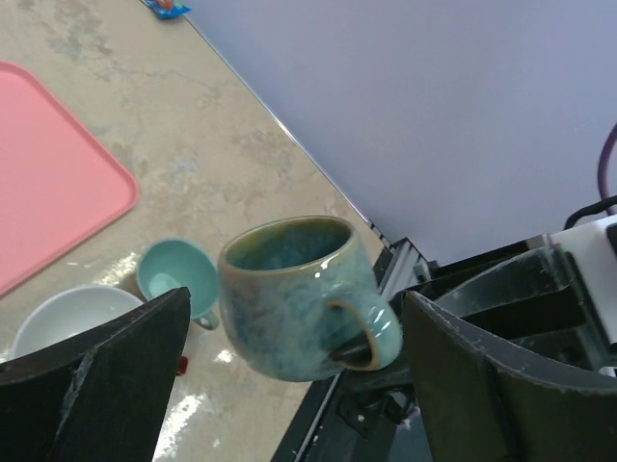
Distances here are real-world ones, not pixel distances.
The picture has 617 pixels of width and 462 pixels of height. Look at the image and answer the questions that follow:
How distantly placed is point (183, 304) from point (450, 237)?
0.679 metres

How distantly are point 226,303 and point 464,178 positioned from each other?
54.9cm

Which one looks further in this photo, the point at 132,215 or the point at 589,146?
the point at 589,146

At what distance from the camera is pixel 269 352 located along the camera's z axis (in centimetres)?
21.6

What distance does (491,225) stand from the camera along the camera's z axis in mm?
685

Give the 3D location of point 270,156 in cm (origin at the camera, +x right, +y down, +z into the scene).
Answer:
(-7.7, -13.4, 65.1)

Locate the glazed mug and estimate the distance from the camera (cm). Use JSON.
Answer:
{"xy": [289, 289], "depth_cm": 20.7}

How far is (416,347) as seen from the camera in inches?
4.85

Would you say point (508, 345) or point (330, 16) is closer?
point (508, 345)

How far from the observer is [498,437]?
0.071 meters

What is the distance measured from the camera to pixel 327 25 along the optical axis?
60.7cm

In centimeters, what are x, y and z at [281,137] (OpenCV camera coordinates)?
(-6.1, -17.7, 68.6)

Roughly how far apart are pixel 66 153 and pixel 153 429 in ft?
1.431

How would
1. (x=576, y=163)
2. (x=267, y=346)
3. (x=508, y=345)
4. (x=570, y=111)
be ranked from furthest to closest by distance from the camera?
(x=576, y=163), (x=570, y=111), (x=267, y=346), (x=508, y=345)

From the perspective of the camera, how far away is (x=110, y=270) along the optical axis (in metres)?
0.423

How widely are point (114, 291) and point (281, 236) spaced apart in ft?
0.601

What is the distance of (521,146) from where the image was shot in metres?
0.583

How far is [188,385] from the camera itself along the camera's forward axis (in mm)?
429
